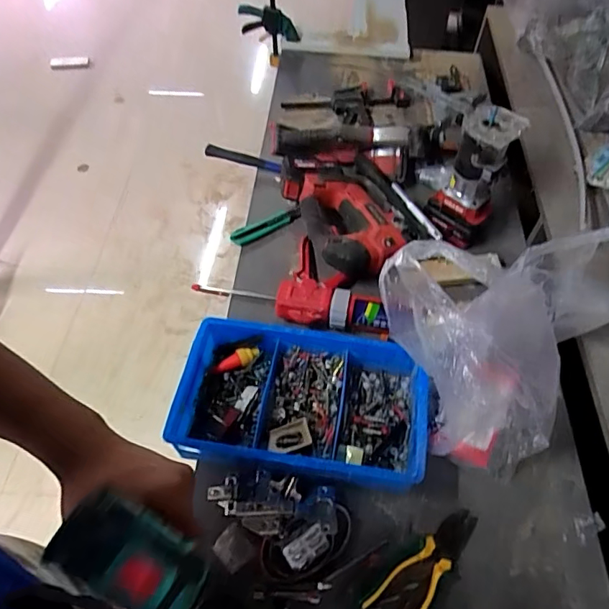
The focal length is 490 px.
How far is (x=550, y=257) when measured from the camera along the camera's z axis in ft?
2.098

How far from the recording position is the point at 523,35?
3.760ft

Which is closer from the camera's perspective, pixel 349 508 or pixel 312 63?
pixel 349 508

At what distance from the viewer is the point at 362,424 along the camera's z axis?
2.339 ft

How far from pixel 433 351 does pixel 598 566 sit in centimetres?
37.6

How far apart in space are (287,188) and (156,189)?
4.365ft

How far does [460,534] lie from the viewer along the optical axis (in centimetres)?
65.0

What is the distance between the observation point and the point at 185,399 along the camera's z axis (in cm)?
72.6

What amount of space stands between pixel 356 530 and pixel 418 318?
30.3 centimetres

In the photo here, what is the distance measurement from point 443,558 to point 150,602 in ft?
1.500

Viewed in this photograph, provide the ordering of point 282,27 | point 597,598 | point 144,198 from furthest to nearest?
point 144,198
point 282,27
point 597,598

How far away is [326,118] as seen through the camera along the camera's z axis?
1126 mm

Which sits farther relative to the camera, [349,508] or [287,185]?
[287,185]

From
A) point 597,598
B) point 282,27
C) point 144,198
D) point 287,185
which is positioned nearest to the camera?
point 597,598

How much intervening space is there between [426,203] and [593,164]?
319mm

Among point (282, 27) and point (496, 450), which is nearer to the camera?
point (496, 450)

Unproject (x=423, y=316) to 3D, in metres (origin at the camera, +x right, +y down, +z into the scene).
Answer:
(0.145, 0.014, 0.589)

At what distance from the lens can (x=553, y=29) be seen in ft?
3.386

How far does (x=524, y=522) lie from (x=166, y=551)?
1.793 feet

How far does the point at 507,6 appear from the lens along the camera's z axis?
1173mm

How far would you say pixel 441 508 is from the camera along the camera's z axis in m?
0.667

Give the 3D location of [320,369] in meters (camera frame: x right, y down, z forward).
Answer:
(0.025, 0.100, 0.743)

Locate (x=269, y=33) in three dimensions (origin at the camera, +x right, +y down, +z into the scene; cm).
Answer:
(-9.0, -70.1, 125.4)
